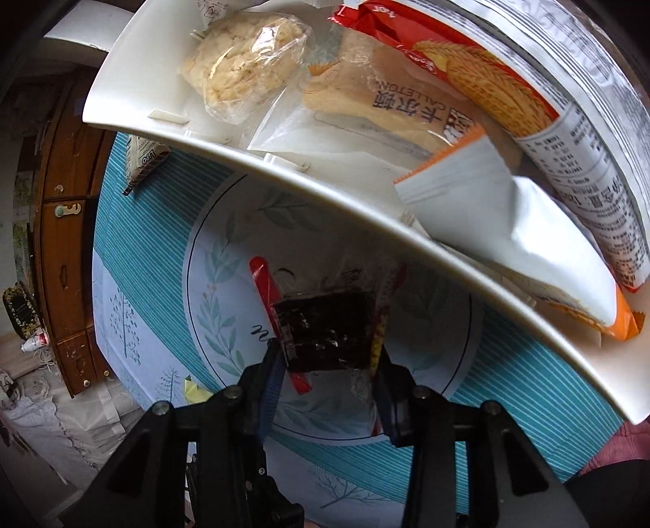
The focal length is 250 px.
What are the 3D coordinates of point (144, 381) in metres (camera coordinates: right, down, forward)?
(-0.238, 0.134, 0.242)

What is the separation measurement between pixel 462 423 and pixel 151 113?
0.765 feet

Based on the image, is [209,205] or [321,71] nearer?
[321,71]

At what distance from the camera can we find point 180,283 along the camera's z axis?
17.4cm

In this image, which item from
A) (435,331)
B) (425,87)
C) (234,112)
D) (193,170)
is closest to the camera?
(425,87)

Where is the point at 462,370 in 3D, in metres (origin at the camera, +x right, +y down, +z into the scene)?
(0.080, 0.053, 0.123)

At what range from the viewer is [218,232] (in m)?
0.152

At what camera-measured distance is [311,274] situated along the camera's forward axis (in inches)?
5.44

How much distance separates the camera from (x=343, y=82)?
0.078 metres

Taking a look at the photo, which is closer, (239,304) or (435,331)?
(435,331)

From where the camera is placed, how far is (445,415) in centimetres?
6.3

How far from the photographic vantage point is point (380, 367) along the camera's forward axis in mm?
97

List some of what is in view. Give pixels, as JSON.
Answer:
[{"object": "red-edged clear packet", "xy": [325, 325]}]

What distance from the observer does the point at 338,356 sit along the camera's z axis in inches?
4.49

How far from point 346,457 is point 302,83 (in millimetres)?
246

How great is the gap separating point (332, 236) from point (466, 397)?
0.421ft

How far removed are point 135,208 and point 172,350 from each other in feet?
0.464

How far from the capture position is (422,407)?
6.8 centimetres
